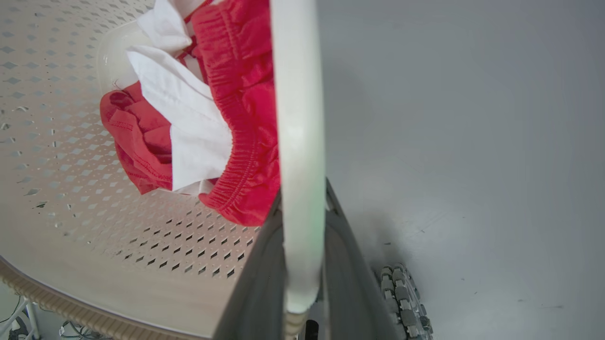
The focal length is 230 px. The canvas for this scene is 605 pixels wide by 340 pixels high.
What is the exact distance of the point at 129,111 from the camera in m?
0.22

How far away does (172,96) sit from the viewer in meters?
0.17

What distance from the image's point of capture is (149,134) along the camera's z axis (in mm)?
199

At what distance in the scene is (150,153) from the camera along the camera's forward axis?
20.1 cm

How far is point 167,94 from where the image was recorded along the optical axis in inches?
6.78
